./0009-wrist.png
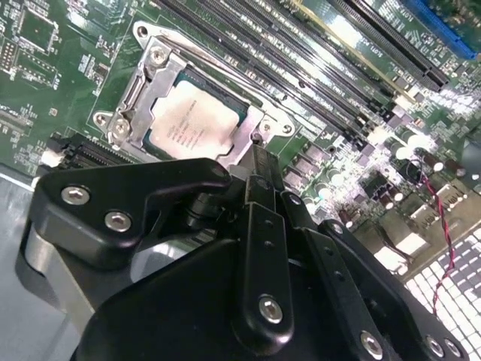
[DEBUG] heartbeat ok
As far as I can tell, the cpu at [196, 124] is 0.169 m from the camera.
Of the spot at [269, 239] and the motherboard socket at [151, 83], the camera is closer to the spot at [269, 239].
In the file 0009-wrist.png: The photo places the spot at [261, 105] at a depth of 0.172 m.
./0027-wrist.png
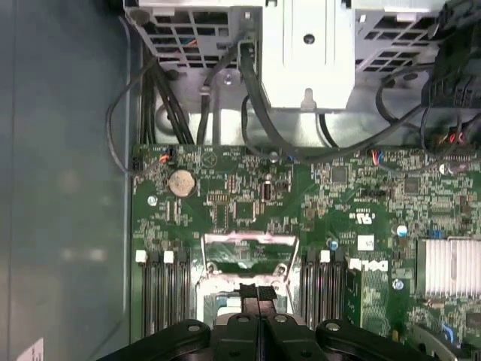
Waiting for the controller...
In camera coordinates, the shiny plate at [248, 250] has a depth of 0.236 m.
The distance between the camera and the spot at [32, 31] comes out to 0.126 m.
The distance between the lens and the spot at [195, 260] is 0.236 m.
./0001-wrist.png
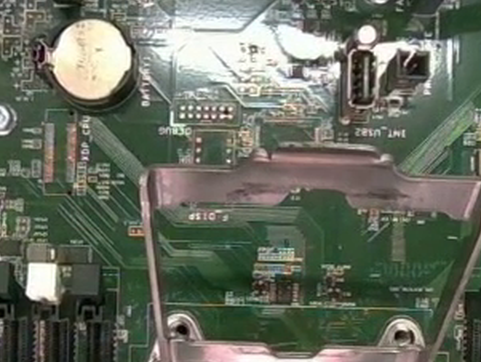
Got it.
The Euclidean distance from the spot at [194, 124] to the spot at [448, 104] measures 0.065 m.
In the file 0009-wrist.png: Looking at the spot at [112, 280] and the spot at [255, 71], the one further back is the spot at [255, 71].
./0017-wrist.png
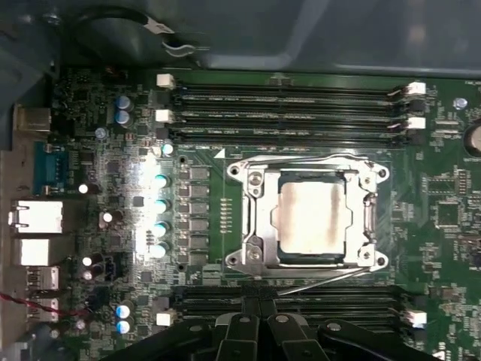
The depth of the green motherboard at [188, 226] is 0.185 m.
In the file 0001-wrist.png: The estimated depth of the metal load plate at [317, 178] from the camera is 0.161 m.
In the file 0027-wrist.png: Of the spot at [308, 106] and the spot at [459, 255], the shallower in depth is the spot at [308, 106].
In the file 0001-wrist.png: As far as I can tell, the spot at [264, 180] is 0.162 m from the camera.
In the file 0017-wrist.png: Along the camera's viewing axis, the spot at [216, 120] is 0.186 m out.
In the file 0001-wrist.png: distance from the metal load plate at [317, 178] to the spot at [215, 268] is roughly 0.034 m
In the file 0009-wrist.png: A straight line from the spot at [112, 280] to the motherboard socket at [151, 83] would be 0.119 m long.
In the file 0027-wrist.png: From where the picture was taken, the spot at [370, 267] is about 0.236 m away.
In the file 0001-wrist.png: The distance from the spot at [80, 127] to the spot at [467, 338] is 0.112 m.
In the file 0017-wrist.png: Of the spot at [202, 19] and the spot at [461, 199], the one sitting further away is the spot at [461, 199].
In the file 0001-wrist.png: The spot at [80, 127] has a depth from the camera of 0.164 m.
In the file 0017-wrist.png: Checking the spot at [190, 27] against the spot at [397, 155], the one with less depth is the spot at [190, 27].
